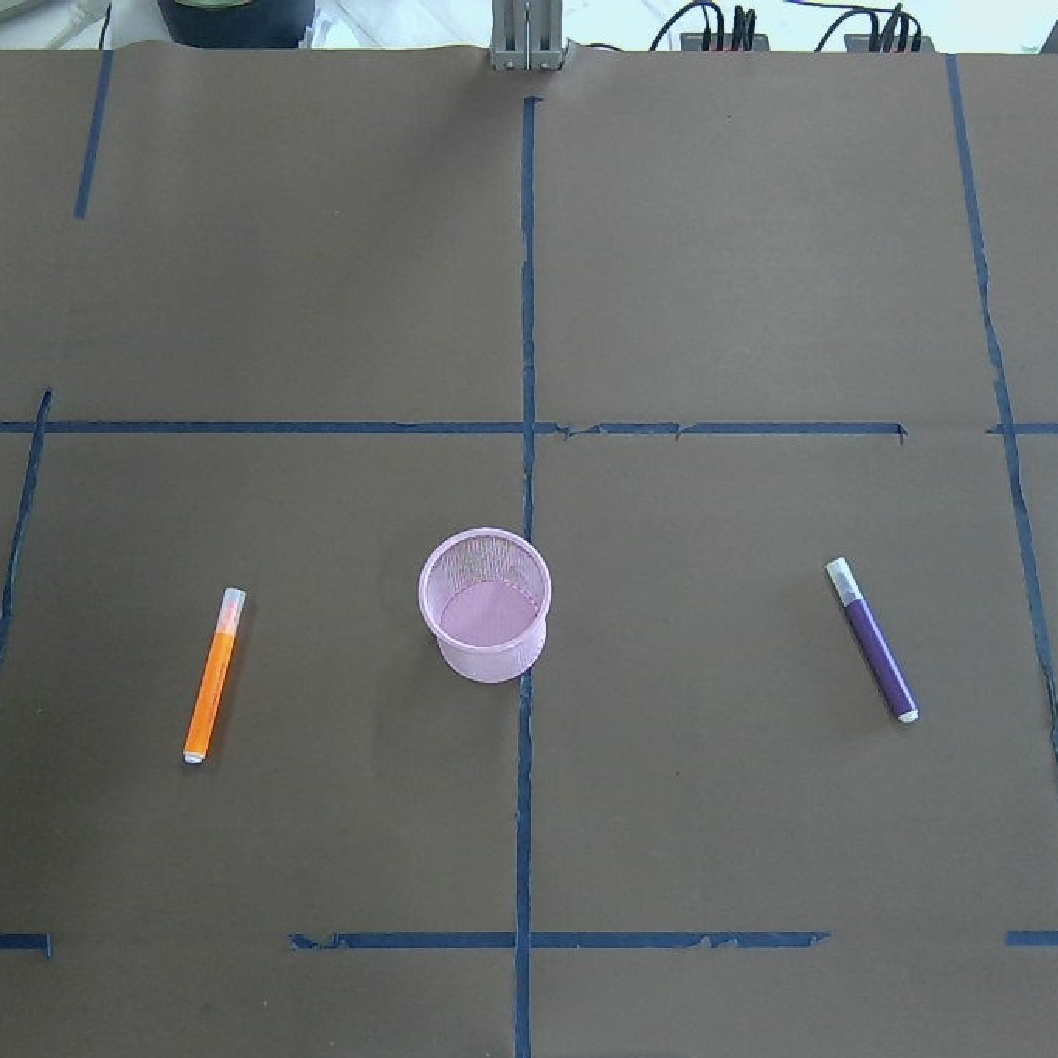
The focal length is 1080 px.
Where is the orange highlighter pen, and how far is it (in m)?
(207, 705), 0.804 m
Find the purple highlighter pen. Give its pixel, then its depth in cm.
(871, 639), 82.7 cm
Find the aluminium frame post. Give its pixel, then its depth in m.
(526, 34), 0.996 m
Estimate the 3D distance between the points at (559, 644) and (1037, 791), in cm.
36.6
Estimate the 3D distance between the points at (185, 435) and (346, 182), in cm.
28.1
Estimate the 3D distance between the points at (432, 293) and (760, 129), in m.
0.354
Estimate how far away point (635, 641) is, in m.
0.831
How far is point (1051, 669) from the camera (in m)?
0.828
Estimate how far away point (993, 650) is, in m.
0.832
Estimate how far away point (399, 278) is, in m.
0.945
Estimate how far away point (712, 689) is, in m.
0.823
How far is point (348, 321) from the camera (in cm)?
93.4
